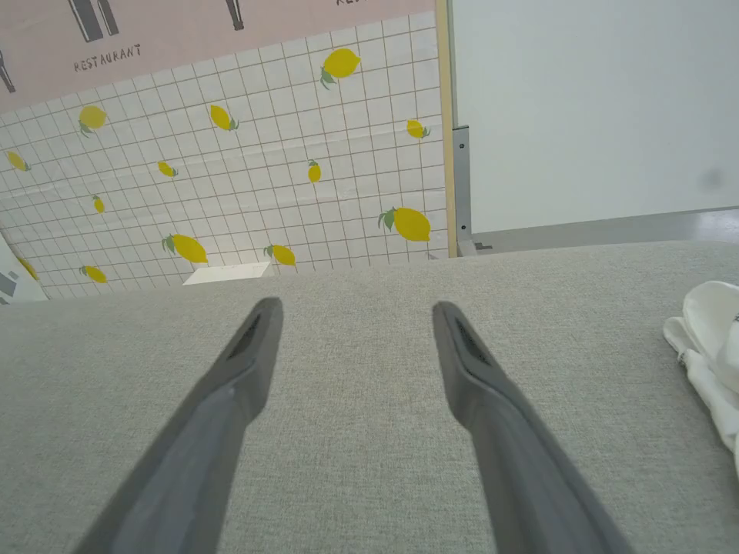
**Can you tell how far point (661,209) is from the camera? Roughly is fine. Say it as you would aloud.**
one thousand twenty millimetres

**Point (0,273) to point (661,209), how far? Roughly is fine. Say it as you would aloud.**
one thousand nine hundred forty-five millimetres

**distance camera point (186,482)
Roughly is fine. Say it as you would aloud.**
sixty millimetres

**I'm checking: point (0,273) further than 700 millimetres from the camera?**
yep

